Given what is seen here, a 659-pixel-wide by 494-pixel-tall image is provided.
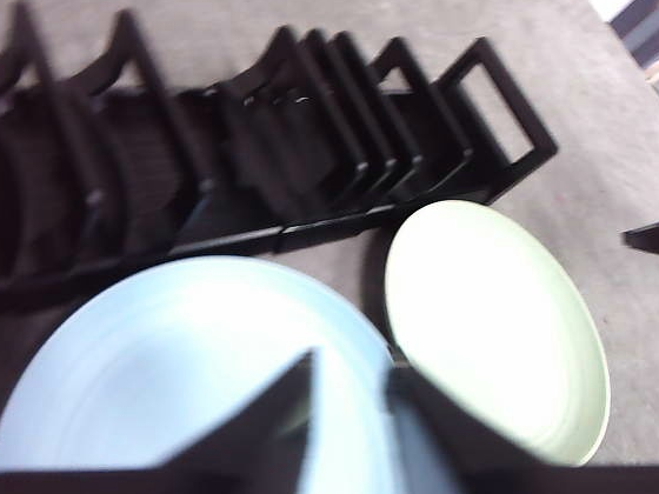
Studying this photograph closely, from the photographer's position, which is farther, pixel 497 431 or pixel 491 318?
pixel 491 318

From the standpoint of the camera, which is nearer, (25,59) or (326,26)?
(25,59)

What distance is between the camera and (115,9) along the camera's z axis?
372mm

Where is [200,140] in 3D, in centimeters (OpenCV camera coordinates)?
(-8.0, -6.7, 34.1)

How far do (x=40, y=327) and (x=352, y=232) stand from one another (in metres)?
0.19

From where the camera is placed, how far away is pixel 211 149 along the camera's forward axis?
1.121ft

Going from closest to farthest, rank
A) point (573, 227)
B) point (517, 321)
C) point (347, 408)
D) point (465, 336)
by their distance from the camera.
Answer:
1. point (347, 408)
2. point (465, 336)
3. point (517, 321)
4. point (573, 227)

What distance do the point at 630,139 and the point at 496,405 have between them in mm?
529

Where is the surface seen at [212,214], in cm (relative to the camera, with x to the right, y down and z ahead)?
(-6.8, -1.9, 31.4)

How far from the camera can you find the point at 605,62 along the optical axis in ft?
2.69

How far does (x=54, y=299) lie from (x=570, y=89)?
2.186 ft

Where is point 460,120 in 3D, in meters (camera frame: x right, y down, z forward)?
(0.116, -0.112, 0.472)

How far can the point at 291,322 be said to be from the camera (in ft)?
1.01

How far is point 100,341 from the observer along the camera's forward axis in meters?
0.25

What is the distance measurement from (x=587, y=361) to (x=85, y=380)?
0.36m

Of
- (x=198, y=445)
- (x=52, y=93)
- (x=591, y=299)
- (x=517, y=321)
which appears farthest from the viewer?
(x=591, y=299)

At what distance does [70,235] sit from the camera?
9.43 inches

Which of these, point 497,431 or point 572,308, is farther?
point 572,308

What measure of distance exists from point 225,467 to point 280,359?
0.23 m

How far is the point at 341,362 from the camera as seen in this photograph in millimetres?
312

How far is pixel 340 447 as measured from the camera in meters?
0.29

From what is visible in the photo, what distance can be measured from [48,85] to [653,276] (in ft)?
1.89

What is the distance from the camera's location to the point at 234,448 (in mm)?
84
